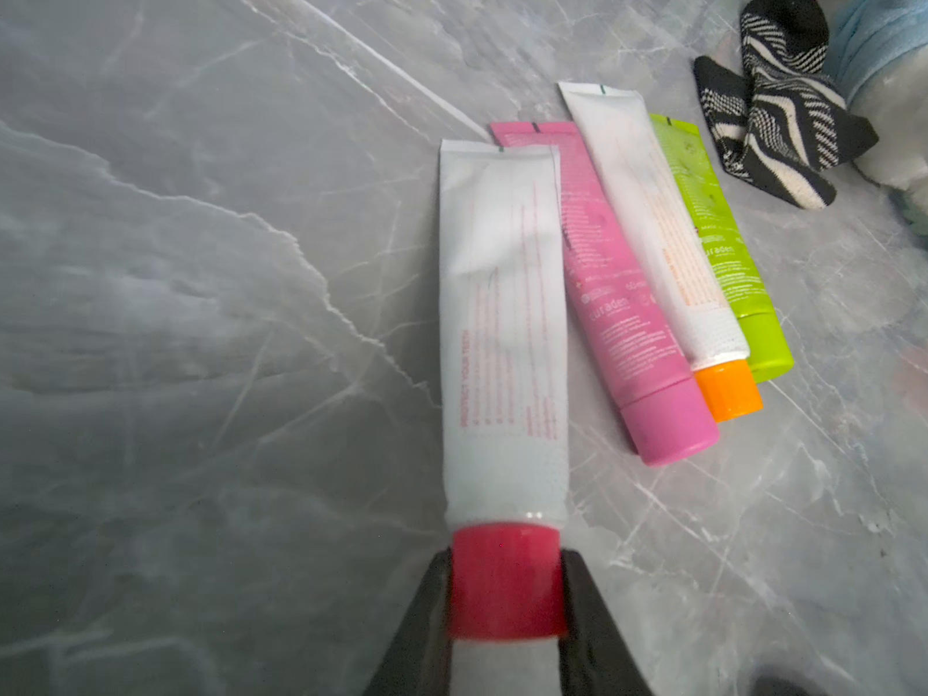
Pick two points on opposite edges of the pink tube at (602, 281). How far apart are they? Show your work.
Actual span ≈ 14.8 cm
Edges: (527, 122), (685, 457)
Apparent span = √((685 - 527)² + (457 - 122)²) = 370 px
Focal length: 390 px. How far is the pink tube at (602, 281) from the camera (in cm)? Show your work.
Depth = focal length × actual span / apparent span = 390 × 14.8 / 370 = 15.6 cm
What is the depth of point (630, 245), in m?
0.161
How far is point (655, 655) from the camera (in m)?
0.132
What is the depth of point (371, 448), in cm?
11.6
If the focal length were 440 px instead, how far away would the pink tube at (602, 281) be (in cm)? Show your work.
Depth = focal length × actual span / apparent span = 440 × 14.8 / 370 = 17.6 cm
